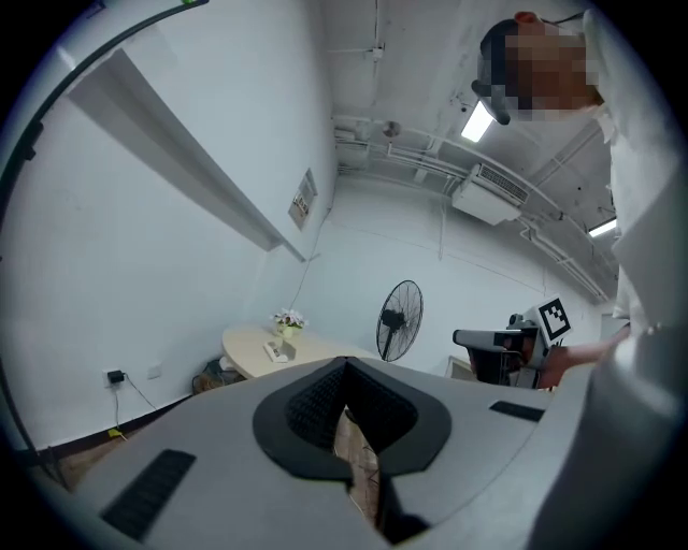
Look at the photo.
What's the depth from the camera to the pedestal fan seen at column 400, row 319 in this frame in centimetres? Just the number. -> 145
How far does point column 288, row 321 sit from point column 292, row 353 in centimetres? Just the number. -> 34
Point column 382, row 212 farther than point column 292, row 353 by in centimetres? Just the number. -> 171
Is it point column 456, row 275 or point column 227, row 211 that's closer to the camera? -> point column 227, row 211
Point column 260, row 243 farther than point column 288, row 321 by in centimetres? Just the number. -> 38
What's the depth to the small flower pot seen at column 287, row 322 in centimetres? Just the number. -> 94
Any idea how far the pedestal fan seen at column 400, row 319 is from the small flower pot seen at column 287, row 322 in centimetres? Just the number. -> 102
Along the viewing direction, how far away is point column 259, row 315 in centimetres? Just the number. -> 139
